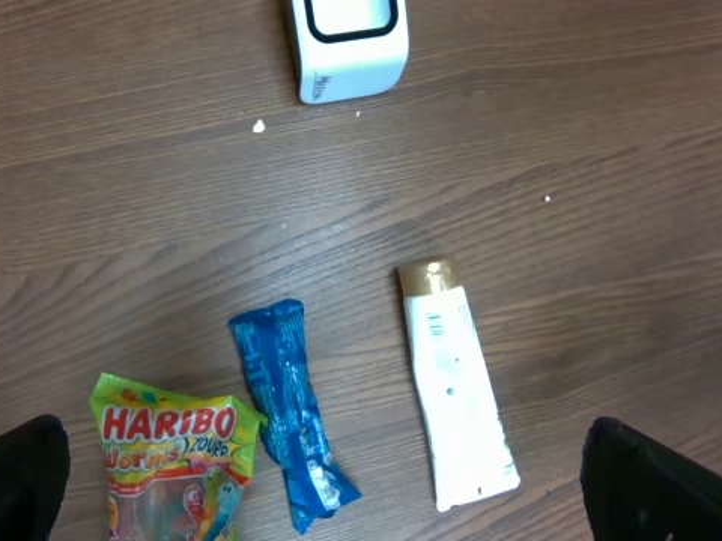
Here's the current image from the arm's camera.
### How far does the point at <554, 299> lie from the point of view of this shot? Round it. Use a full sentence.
The point at <554, 299> lies at roughly 47 cm from the camera.

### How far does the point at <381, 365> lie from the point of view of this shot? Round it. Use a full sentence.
The point at <381, 365> lies at roughly 43 cm from the camera.

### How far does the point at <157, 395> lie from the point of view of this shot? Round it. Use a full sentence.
The point at <157, 395> lies at roughly 38 cm from the camera.

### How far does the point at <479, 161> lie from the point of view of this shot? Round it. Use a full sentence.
The point at <479, 161> lies at roughly 46 cm from the camera.

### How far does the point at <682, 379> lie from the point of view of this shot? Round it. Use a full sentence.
The point at <682, 379> lies at roughly 49 cm from the camera.

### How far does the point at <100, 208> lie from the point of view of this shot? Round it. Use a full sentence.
The point at <100, 208> lies at roughly 39 cm from the camera.

